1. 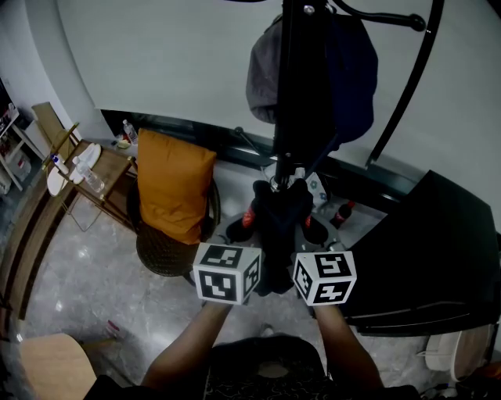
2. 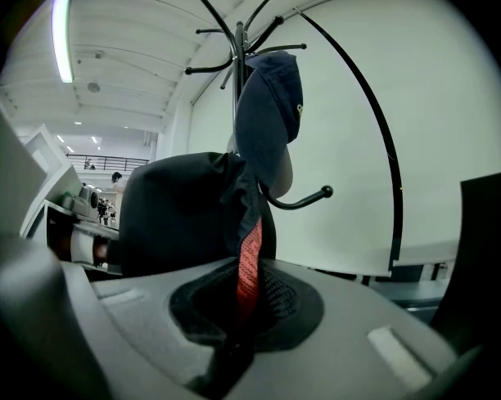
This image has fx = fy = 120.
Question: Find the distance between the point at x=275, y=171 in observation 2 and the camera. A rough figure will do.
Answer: about 15cm

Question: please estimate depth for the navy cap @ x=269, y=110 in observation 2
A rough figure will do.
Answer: about 11cm

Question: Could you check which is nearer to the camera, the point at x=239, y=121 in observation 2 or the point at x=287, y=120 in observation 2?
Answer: the point at x=239, y=121 in observation 2

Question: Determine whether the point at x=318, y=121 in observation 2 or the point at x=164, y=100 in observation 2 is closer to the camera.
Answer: the point at x=318, y=121 in observation 2

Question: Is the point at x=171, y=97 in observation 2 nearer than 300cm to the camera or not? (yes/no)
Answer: yes

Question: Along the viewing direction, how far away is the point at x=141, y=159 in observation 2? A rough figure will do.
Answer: about 542cm

